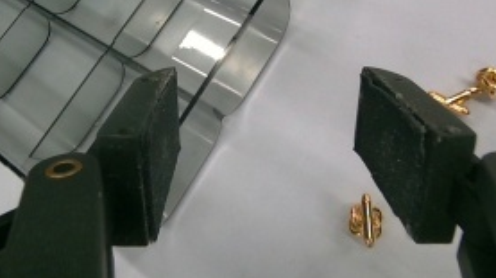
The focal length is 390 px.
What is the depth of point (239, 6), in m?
0.201
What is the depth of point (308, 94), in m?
0.178
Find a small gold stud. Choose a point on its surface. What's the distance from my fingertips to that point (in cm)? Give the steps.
Where the fingertips would meet: at (277, 108), depth ≈ 11.2 cm
Small gold stud: at (364, 214), depth ≈ 15.1 cm
Ahead = object depth - fingertip depth = 15.1 - 11.2 = 3.9 cm
Right of the fingertips ≈ 3.7 cm
Down from the fingertips ≈ 4.4 cm
Straight-line distance = sqrt(ahead^2 + right^2 + down^2) = sqrt(3.9^2 + 3.7^2 + 4.4^2) = 6.9 cm
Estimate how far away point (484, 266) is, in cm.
6.2
